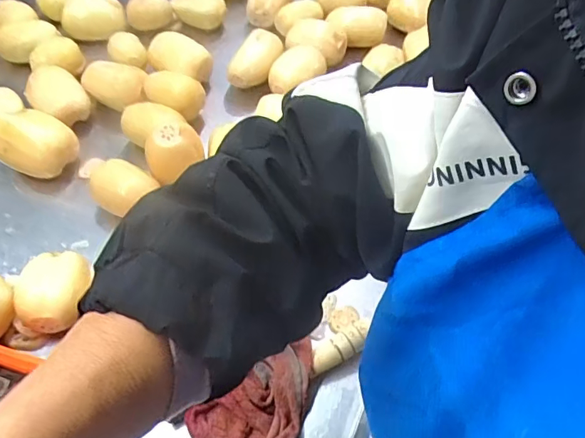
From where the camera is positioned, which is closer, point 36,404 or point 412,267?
point 36,404

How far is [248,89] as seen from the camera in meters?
0.753

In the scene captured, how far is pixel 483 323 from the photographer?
0.701ft

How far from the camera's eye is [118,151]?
0.685 meters

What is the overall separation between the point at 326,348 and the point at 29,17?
0.685 m

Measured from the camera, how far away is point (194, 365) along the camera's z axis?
0.708 ft

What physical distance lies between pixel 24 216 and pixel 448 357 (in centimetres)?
57.4

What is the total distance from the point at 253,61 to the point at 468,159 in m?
0.596

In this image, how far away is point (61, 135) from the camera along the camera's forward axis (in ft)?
2.070

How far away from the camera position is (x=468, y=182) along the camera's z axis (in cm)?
19.9

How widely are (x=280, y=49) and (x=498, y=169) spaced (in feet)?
2.031

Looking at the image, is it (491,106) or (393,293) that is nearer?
(491,106)

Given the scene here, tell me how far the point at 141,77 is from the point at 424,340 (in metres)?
0.602

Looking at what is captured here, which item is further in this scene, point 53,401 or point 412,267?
point 412,267

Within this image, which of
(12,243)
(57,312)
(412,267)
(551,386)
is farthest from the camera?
(12,243)

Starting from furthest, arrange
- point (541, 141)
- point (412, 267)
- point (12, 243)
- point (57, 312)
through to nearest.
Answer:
point (12, 243)
point (57, 312)
point (412, 267)
point (541, 141)

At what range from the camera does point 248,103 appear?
0.776 metres

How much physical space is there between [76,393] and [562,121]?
0.638 ft

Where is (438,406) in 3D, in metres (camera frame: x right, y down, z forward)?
(0.067, 0.087, 0.229)

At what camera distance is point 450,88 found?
7.74 inches

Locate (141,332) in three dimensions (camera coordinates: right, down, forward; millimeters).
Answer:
(-62, 47, 205)

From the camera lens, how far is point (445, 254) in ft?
0.697

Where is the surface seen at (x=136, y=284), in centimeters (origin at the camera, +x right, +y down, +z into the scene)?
(-6.4, 2.7, 20.6)
